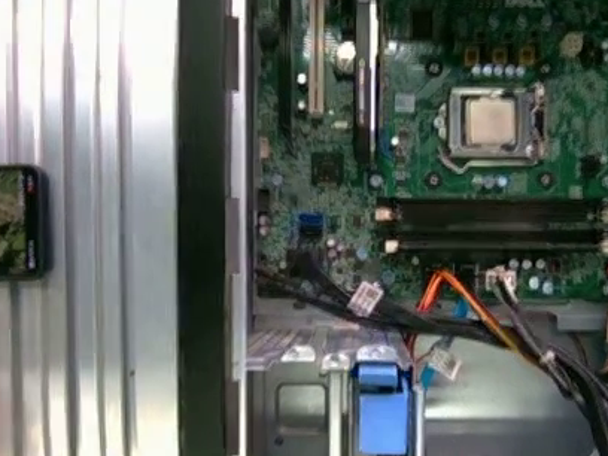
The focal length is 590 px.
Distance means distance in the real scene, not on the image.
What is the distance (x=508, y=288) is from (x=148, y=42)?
0.300m

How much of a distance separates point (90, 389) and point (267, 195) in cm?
18.7

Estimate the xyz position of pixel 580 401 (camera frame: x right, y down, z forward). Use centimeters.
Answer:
(15.7, 9.8, 31.6)

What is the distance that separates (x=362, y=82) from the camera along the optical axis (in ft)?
1.092

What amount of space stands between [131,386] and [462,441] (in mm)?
237

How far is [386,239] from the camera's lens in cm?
38.0

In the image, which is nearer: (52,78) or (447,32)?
(447,32)

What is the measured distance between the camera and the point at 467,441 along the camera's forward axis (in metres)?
0.397

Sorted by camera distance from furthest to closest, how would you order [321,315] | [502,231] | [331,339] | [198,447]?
[321,315] > [502,231] > [331,339] > [198,447]

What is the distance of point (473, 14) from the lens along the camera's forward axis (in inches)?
15.64

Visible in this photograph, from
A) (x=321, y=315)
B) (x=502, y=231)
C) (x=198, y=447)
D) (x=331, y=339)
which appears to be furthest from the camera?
(x=321, y=315)

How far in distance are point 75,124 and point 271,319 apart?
196 mm

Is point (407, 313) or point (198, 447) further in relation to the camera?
point (407, 313)

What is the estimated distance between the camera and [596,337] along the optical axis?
38.7 cm

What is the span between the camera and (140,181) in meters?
0.428

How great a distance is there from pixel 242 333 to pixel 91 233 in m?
0.222

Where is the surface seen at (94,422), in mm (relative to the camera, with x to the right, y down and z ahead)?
(-148, 138, 422)

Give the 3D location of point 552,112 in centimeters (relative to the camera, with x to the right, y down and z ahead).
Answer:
(16.8, -7.8, 39.0)

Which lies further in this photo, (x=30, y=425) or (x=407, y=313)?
(x=30, y=425)

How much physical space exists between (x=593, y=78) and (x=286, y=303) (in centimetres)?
25.9

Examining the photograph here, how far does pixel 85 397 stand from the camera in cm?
42.3

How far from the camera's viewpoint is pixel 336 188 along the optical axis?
15.67 inches

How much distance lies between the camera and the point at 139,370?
0.421 meters
